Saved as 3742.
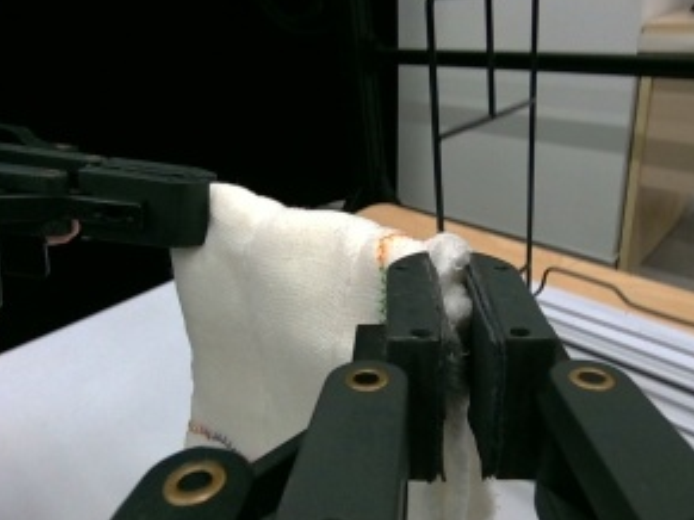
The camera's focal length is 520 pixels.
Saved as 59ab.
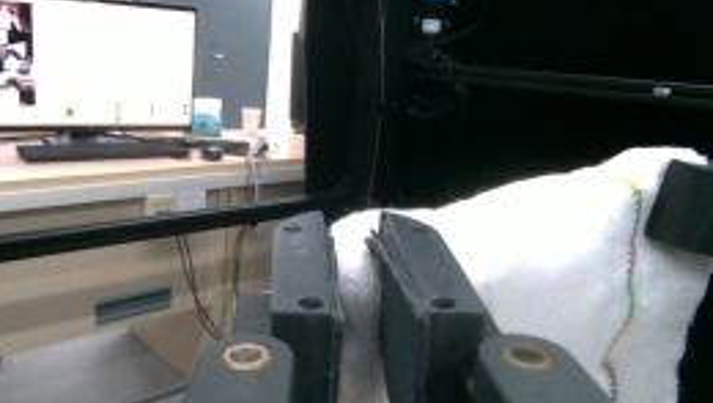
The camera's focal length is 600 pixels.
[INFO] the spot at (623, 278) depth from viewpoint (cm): 18
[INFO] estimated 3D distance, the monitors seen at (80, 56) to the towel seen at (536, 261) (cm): 165
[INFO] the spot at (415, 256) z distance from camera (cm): 9
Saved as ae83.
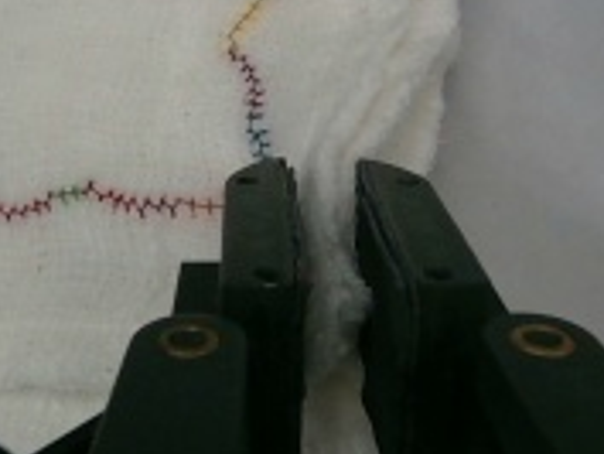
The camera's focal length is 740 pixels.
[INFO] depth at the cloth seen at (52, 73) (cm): 13
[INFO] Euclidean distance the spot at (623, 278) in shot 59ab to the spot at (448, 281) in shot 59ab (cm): 12
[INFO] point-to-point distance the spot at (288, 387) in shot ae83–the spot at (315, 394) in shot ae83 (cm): 2
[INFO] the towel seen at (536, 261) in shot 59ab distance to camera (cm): 16
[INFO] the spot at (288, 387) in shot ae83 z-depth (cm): 8
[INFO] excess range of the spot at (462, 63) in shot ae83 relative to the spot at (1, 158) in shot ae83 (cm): 2
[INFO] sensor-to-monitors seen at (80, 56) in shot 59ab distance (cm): 155
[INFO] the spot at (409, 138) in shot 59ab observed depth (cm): 151
